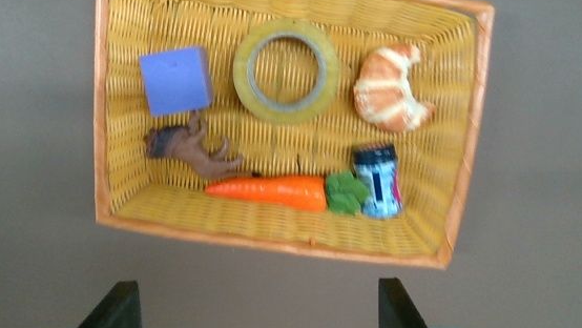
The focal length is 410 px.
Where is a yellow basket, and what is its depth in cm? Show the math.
Pixel: (160, 3)
Endpoints: (95, 86), (476, 137)
Size in pixels = √((476 − 95)² + (137 − 86)²) = 384 px
Real size ≈ 39.2 cm
Distance = focal length × real size ÷ size in pixels = 410 × 39.2 ÷ 384 = 41.9 cm
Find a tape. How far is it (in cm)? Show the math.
Pixel: (265, 108)
Endpoints: (233, 70), (338, 70)
Size in pixels = 338 − 233 = 105 px
Real size ≈ 10.9 cm
Distance = focal length × real size ÷ size in pixels = 410 × 10.9 ÷ 105 = 42.6 cm
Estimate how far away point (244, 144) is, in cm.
48.4
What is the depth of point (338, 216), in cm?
48.0
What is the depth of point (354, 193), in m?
0.45
